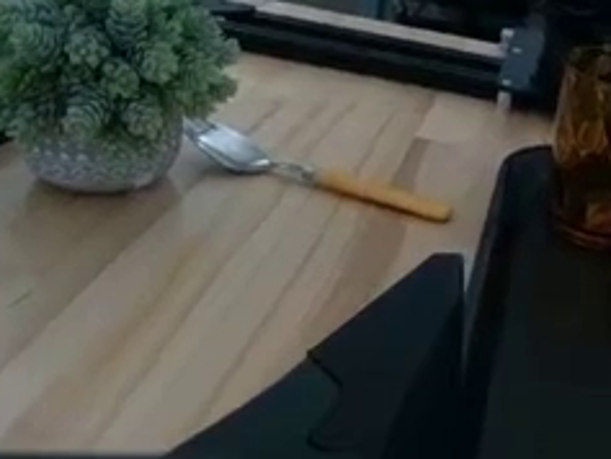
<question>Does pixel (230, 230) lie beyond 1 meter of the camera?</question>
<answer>no</answer>
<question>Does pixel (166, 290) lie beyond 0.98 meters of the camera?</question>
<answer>no</answer>
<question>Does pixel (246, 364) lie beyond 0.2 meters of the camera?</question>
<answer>yes</answer>
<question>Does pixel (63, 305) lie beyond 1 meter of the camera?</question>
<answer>no</answer>
